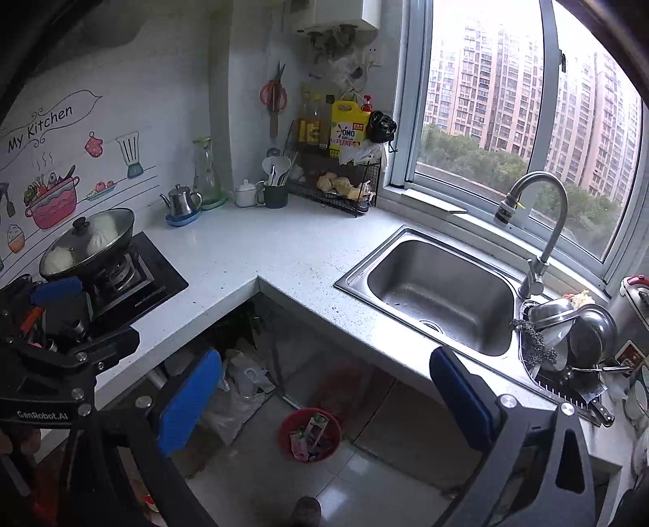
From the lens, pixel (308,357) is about 62.3cm away.
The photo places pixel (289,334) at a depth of 61.1cm.
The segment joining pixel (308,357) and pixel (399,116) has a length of 82.8cm.
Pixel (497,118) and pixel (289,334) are 95.3cm apart.
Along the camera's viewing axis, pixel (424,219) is 80.4cm out.
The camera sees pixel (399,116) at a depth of 70.0cm.
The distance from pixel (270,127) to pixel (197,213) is 41.3cm.
